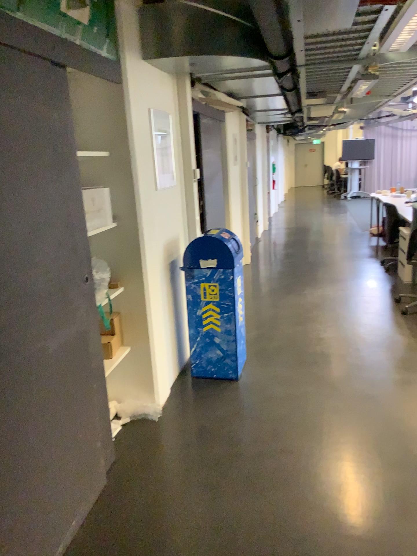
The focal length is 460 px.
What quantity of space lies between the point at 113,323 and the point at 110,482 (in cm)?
90

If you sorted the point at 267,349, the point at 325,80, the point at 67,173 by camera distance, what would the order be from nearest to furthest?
the point at 67,173
the point at 325,80
the point at 267,349

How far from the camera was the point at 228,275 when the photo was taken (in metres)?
3.34

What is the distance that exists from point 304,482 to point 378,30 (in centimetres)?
216

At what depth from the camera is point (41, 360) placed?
181 centimetres

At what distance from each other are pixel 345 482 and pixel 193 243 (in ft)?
5.67

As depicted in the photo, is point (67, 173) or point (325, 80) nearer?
point (67, 173)

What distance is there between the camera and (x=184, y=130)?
372 centimetres

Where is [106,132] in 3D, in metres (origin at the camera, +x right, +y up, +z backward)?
(-0.57, 0.79, -2.60)

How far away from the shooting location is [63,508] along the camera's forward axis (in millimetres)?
1969

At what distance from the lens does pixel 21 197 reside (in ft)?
5.56

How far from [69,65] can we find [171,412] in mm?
2102

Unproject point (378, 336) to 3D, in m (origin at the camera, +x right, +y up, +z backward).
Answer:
(1.48, -0.56, -4.02)

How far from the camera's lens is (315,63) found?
2814 millimetres

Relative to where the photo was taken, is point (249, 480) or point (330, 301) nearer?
point (249, 480)

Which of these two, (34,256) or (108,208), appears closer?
(34,256)

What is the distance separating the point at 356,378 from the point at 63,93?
2643 mm

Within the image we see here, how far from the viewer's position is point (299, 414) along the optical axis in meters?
2.89

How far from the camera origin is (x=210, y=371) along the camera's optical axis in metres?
3.40

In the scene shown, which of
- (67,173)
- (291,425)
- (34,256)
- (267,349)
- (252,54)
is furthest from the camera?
(267,349)

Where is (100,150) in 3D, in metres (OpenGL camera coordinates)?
(-0.61, 0.69, -2.63)

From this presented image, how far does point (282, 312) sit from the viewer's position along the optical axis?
475 centimetres

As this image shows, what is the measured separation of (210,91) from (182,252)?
213 cm
